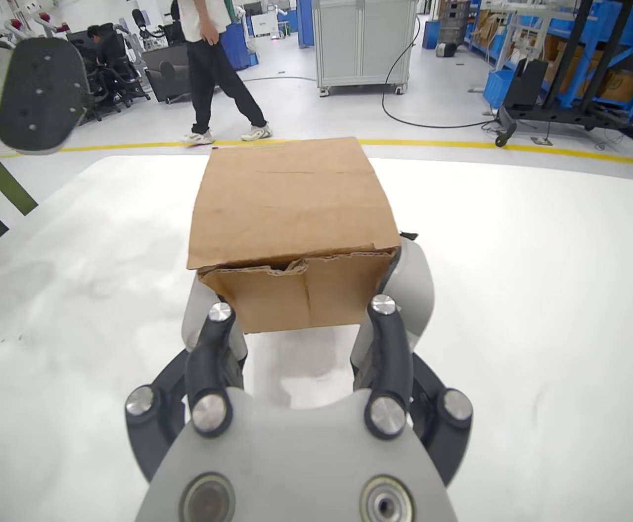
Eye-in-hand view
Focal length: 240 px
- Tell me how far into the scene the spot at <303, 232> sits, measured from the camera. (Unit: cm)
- The depth is 9.7 cm.
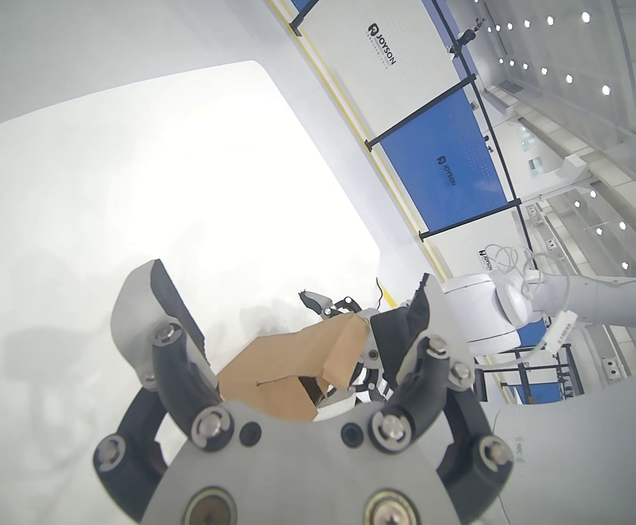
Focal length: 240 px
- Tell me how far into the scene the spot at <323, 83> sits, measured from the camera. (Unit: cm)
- The depth is 242.3 cm.
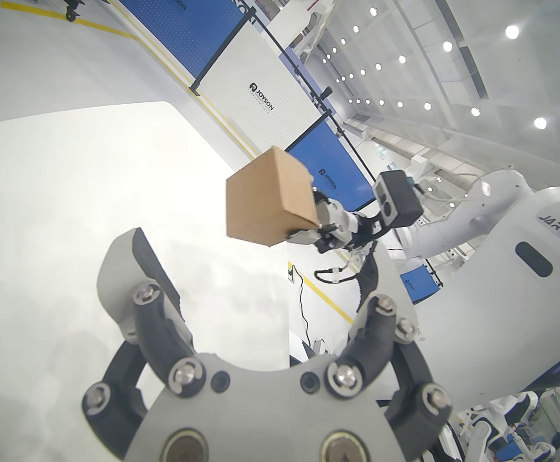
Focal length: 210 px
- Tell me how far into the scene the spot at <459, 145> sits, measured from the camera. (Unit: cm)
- The depth is 485.4 cm.
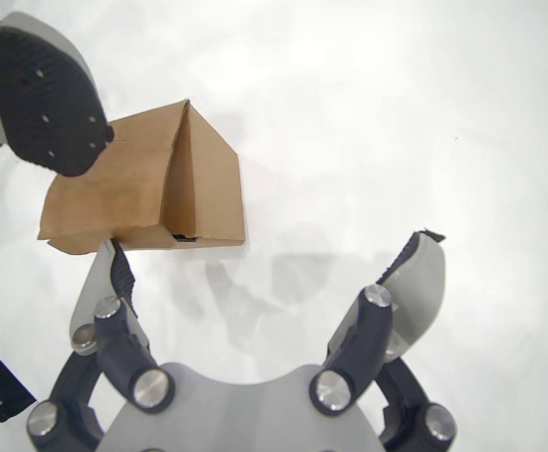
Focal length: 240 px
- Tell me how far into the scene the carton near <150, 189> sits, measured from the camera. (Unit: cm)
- The depth is 11.2 cm.
